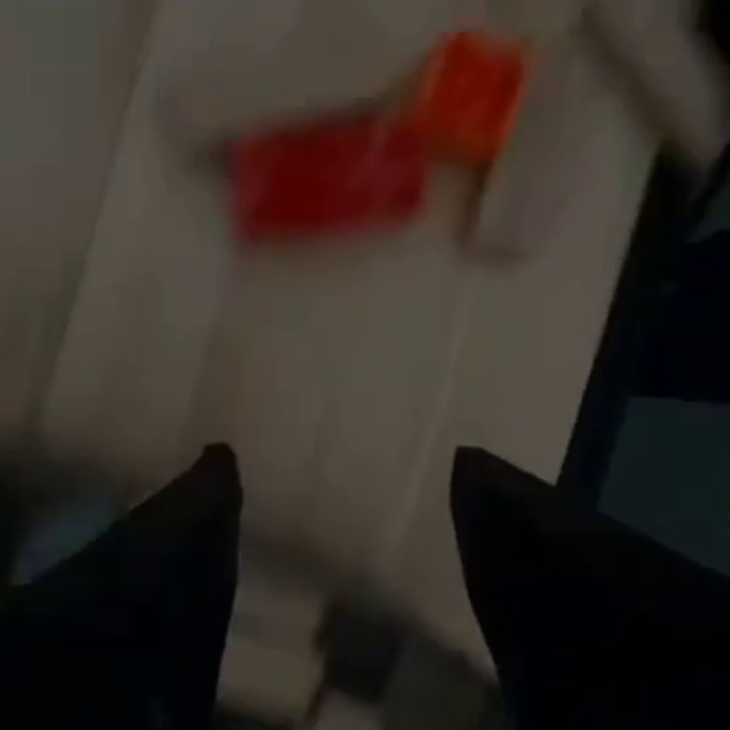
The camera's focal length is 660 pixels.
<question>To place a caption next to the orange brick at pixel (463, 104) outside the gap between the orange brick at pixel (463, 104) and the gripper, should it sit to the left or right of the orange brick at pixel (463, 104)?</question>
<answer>Right</answer>
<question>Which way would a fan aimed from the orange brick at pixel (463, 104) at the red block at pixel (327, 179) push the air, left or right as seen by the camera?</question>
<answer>Left</answer>
